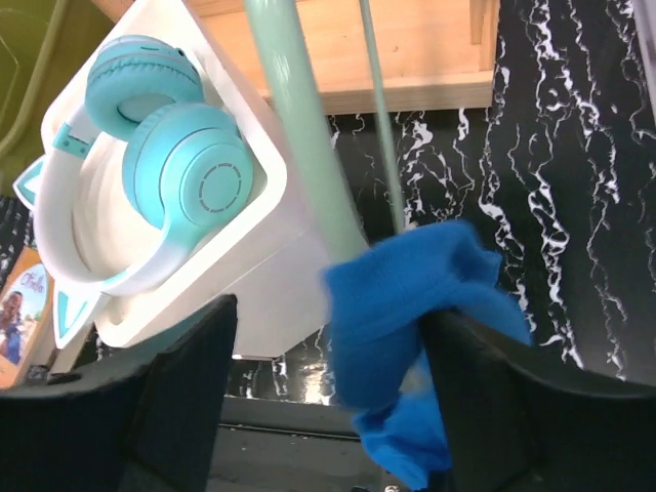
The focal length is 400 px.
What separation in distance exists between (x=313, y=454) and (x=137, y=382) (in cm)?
44.6

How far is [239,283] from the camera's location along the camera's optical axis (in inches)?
11.96

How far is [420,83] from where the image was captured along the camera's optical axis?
19.62 inches

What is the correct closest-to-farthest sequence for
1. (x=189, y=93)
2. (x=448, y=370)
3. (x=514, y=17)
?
(x=448, y=370), (x=189, y=93), (x=514, y=17)

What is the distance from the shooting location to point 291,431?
48.6cm

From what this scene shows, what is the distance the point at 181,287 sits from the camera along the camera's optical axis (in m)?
0.273

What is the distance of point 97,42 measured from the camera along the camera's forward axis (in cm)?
68.7

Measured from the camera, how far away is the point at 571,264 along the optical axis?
43.5cm

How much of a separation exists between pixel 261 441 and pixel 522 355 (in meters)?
0.475

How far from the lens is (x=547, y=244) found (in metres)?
0.449

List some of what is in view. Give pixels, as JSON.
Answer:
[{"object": "hanger", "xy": [295, 133]}]

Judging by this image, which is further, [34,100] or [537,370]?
[34,100]

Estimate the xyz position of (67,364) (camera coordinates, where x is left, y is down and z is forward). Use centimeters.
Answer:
(41.1, 17.7, 61.6)

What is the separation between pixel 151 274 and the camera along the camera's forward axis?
10.57 inches

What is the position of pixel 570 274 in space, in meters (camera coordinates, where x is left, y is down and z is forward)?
(-0.259, 0.026, 0.433)

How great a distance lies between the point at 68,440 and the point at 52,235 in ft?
1.056

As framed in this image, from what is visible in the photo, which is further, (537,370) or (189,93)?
(189,93)

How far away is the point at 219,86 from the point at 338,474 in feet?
1.369
